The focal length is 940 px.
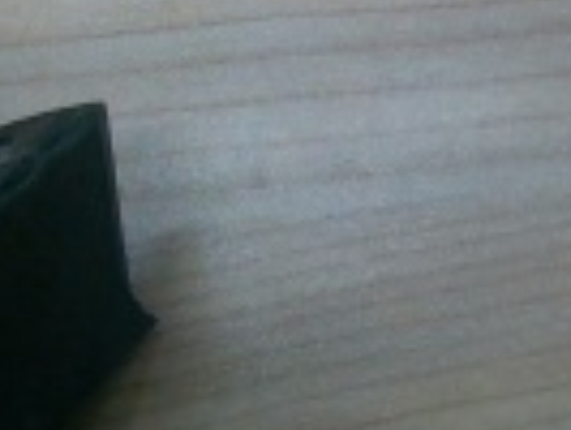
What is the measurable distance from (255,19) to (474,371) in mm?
49

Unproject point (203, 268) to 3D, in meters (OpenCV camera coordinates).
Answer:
(-0.008, 0.005, 0.104)

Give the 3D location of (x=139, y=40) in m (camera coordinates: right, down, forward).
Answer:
(-0.017, -0.021, 0.116)

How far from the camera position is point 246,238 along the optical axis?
105 millimetres

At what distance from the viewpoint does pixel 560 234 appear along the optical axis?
9.7cm

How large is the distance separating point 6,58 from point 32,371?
2.03 inches

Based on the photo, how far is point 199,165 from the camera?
109 millimetres

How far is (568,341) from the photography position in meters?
0.094

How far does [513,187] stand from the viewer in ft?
0.329

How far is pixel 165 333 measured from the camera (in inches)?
4.05

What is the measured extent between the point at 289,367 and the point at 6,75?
0.162 ft

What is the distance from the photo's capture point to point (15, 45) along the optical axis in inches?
4.67

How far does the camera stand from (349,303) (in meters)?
0.100

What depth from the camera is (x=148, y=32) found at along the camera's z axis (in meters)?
0.116

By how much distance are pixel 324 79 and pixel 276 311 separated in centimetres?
2.7

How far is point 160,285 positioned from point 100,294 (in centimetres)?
1.8

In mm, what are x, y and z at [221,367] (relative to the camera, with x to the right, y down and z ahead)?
(-6, 15, 101)
